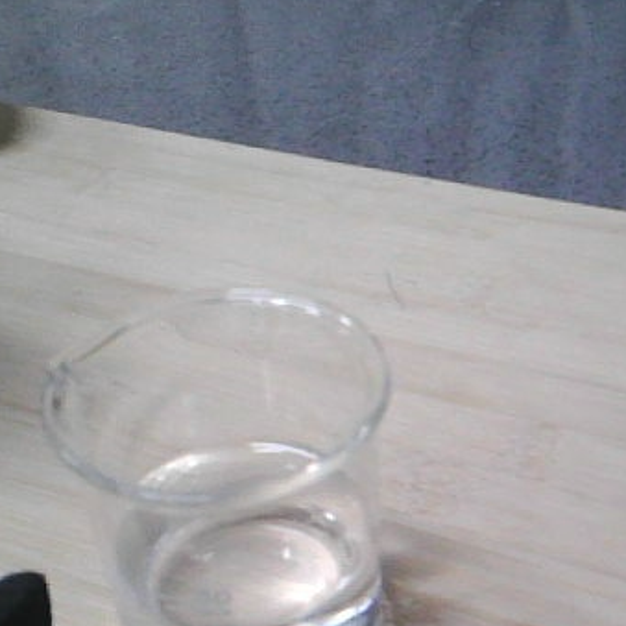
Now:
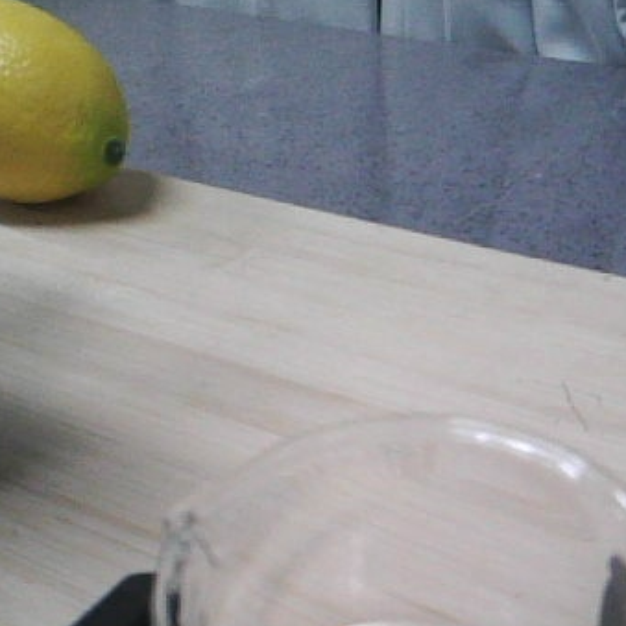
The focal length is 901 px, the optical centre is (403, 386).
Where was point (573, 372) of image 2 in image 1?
[395, 262]
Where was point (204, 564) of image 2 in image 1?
[79, 396]
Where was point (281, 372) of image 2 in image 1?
[147, 278]
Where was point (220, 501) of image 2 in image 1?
[91, 356]
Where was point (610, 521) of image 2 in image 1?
[415, 374]
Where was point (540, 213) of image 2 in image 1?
[380, 125]
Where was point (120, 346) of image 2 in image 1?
[1, 265]
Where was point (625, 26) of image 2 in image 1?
out of view
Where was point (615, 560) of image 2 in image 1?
moved
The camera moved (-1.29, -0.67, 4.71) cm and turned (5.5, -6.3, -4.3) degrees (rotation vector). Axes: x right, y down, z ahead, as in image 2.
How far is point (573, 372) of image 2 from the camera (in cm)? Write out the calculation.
In image 1: (395, 262)
Lens distortion: small
With the camera's turn undone = (395, 262) rotated by (-5.5, 6.3, 4.3) degrees = (500, 352)
Disparity in x = 500 − 573 = -73 px
Pixels from centre = 500 − 403 = 97 px
Depth = (focal length × move right − pixels from centre × move ahead) / disparity = (901 × (-1.29) − 97 × 4.71) / (-73) = (-1162.29 − 456.87) / (-73) = -1619.16 / (-73) = 22.2 cm
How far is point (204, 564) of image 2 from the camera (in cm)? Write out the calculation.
In image 1: (79, 396)
Lens distortion: small
With the camera's turn undone = (79, 396) rotated by (-5.5, 6.3, 4.3) degrees = (183, 461)
Disparity in y = 461 − 564 = -103 px
Pixels from centre = 461 − 386 = 75 px
Depth = (focal length × move down − pixels from centre × move ahead) / disparity = (901 × (-0.67) − 75 × 4.71) / (-103) = (-603.67 − 353.25) / (-103) = -956.92 / (-103) = 9.3 cm
